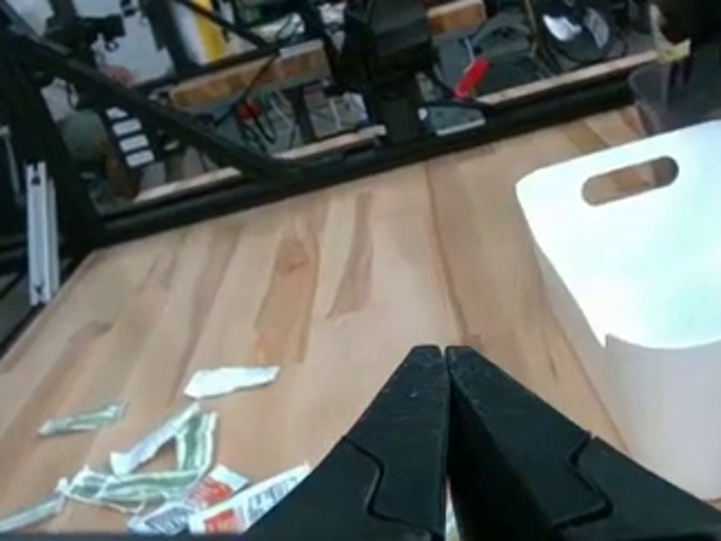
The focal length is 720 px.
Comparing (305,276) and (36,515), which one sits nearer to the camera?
(36,515)

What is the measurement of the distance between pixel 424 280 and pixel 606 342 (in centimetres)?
25.6

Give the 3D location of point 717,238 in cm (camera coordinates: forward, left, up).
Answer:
(42.0, -21.3, 1.9)

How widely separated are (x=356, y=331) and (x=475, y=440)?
1.300 feet

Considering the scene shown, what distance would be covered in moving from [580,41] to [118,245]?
294.8cm

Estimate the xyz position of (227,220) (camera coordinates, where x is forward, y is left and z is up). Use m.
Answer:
(0.754, 0.137, 0.052)

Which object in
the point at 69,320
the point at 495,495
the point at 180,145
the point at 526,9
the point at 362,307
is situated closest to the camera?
the point at 495,495

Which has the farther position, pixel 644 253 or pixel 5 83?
pixel 5 83

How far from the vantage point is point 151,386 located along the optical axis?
489 mm

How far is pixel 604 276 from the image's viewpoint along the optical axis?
0.430 metres

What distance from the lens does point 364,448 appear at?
72 mm

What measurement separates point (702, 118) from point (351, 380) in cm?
27.4

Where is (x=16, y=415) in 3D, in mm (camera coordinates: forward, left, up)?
(506, 237, -100)

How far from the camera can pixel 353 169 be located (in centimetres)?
74.6

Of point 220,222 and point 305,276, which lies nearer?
point 305,276

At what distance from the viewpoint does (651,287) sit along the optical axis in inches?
16.44

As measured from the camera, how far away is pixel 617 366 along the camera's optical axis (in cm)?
26.0

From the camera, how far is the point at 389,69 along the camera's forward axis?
693 millimetres

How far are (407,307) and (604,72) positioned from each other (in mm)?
448

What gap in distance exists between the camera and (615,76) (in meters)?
0.751

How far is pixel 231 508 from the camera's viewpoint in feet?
1.144

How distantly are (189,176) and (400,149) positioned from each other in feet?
0.882

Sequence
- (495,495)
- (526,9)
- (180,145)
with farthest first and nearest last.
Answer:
1. (526,9)
2. (180,145)
3. (495,495)
